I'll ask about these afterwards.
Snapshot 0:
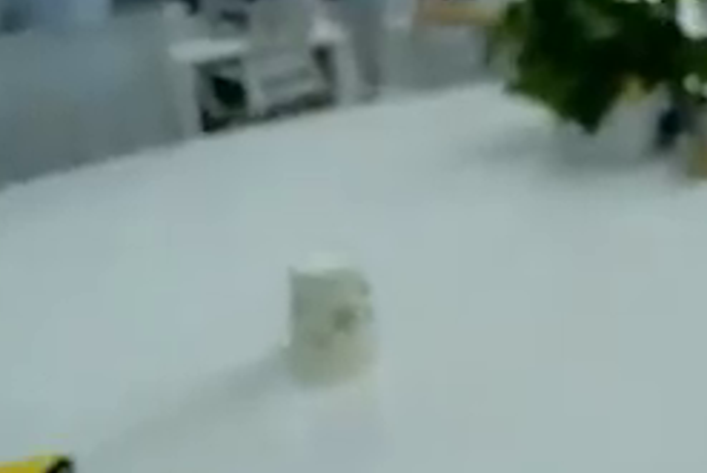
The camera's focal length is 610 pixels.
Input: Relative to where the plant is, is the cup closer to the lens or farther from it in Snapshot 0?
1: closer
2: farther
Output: 1
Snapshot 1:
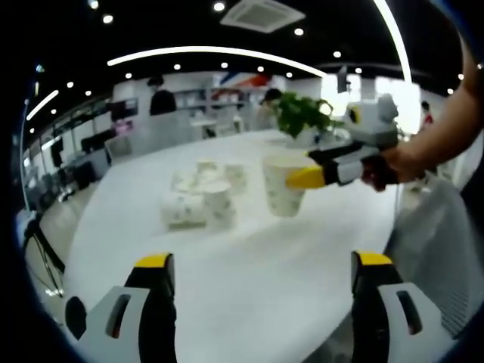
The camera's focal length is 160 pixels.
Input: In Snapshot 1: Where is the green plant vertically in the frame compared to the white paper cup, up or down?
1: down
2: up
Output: 2
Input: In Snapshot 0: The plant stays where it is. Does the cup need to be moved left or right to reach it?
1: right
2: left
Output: 1
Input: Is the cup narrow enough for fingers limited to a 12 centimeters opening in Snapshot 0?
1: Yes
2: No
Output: 1
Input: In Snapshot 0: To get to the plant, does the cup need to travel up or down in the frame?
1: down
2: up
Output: 2
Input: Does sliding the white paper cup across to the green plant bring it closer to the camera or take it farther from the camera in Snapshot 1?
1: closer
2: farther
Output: 2
